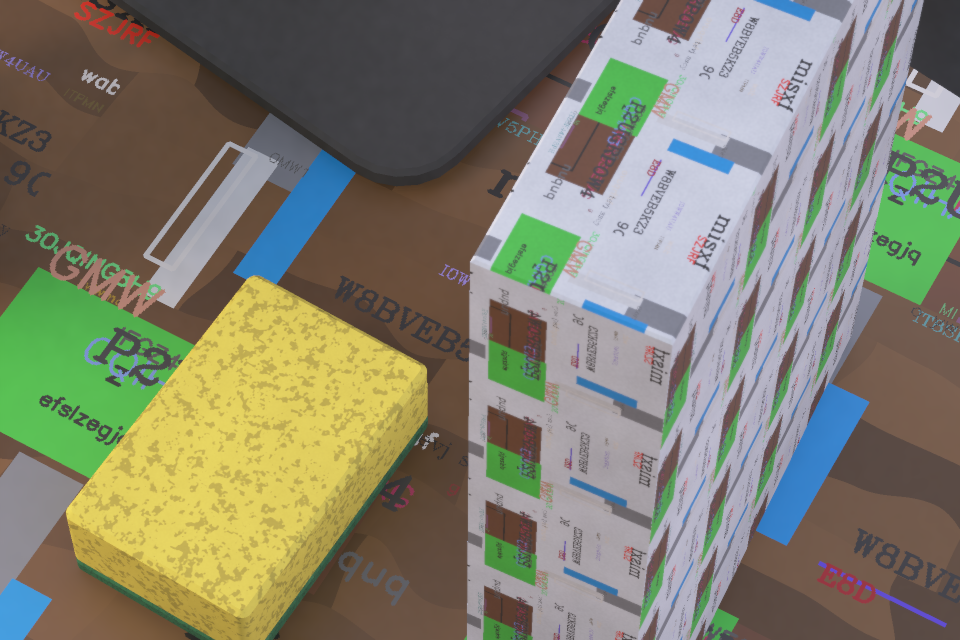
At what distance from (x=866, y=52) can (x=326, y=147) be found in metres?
0.306

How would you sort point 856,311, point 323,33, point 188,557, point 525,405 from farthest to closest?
point 323,33 > point 856,311 > point 188,557 > point 525,405

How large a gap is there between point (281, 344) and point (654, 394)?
288 millimetres

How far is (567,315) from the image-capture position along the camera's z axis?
2.383 feet

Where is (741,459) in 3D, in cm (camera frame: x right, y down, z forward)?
(7.8, 4.2, 90.9)

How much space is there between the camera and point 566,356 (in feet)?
2.435

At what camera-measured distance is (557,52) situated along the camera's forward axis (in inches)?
43.47

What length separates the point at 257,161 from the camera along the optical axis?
1089 millimetres

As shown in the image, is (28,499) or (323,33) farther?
(323,33)

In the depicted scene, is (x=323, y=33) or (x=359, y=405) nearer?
(x=359, y=405)

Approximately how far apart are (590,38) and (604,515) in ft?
1.161

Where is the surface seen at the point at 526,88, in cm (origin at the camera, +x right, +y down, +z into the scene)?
(1.7, -8.3, 109.8)

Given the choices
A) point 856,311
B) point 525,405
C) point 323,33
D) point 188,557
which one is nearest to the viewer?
point 525,405

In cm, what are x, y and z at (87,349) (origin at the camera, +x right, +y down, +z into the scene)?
(-13.5, 1.0, 104.7)

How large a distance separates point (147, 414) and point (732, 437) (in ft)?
0.708

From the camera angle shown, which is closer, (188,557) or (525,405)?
(525,405)

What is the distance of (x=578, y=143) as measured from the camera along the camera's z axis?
74.4cm

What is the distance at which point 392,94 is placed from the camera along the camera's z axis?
3.583ft

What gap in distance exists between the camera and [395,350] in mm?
1005

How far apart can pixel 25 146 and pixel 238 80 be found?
0.080 meters

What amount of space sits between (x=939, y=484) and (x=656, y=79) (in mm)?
311

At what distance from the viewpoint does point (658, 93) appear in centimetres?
75.2

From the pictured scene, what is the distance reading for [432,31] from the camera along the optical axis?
1.107 meters
